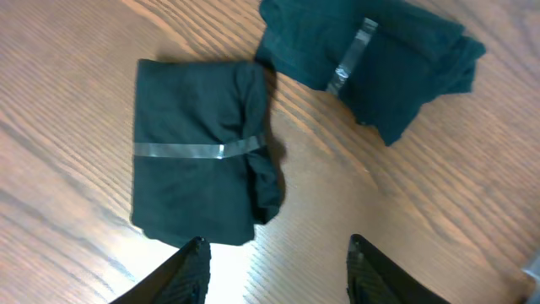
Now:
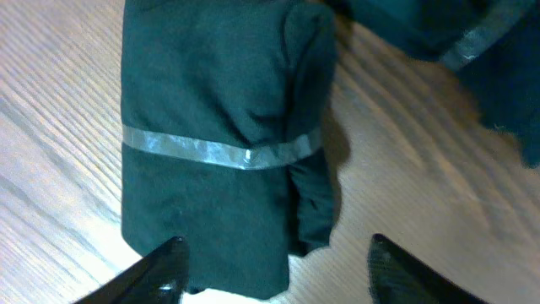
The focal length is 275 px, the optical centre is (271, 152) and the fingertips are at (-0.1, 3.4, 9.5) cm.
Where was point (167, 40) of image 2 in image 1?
[167, 88]
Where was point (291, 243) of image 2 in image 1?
[253, 206]
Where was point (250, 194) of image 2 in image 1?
[223, 174]
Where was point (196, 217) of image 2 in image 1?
[189, 196]
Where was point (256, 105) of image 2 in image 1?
[224, 120]
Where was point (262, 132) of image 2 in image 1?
[229, 134]
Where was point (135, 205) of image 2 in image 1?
[145, 195]
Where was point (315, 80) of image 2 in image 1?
[257, 104]
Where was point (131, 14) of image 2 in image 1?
[143, 74]
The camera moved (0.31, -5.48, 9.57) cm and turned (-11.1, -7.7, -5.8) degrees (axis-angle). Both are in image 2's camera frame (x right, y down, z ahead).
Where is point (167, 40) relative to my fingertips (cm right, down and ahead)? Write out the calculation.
Match in image 1: (167, 88)
Lens distortion: small
With the camera's turn undone = (167, 88) rotated by (11.1, 7.7, 5.8) degrees = (212, 23)
Disparity in x = 212 - 167 = 45 px
Pixels from centre = 212 - 271 = -59 px
Depth = (focal length * move right - pixels from centre * move ahead) / disparity = (275 * 0.31 - (-59) * 9.57) / 45 = (85.25 - (-564.63)) / 45 = 649.88 / 45 = 14.4 cm
Right of the camera = (x - centre x) * depth / focal length = (167 - 271) * 14.4 / 275 = -5.4 cm
Down from the camera = (y - centre y) * depth / focal length = (40 - 152) * 14.4 / 275 = -5.9 cm
From the fingertips = (right, down, depth) - fingertips = (-5.4, -5.9, 14.4) - (-0.1, 3.4, 9.5) = (-5.3, -9.3, 4.9) cm
Is that point where the fingertips would close? no
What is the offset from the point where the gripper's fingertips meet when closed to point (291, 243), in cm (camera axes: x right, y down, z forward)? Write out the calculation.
Match in image 1: (253, 206)
Lens distortion: small
With the camera's turn undone = (253, 206) rotated by (11.1, 7.7, 5.8) degrees = (287, 152)
Disparity in y = 152 - 243 = -91 px
Pixels from centre = 152 - 152 = 0 px
Depth = (focal length * move down - pixels from centre * move ahead) / disparity = (275 * (-5.48) - 0 * 9.57) / (-91) = (-1507 - 0) / (-91) = -1507 / (-91) = 16.6 cm
Right of the camera = (x - centre x) * depth / focal length = (291 - 271) * 16.6 / 275 = 1.2 cm
Down from the camera = (y - centre y) * depth / focal length = (243 - 152) * 16.6 / 275 = 5.5 cm
From the fingertips = (right, down, depth) - fingertips = (1.2, 5.5, 16.6) - (-0.1, 3.4, 9.5) = (1.3, 2.1, 7.1) cm
Is that point where the fingertips would close? no
